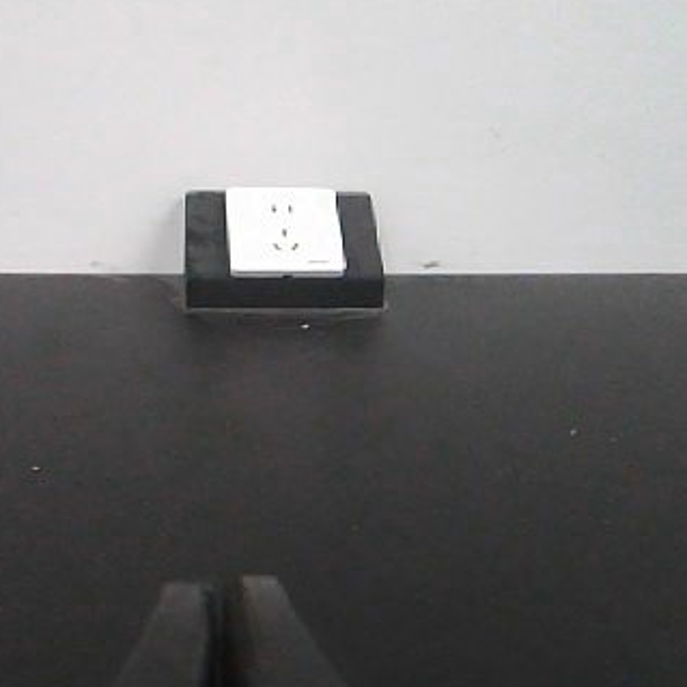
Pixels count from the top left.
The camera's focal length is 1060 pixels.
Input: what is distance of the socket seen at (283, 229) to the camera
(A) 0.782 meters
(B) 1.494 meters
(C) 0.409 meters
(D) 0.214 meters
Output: A
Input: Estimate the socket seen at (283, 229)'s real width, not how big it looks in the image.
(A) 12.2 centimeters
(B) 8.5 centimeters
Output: B
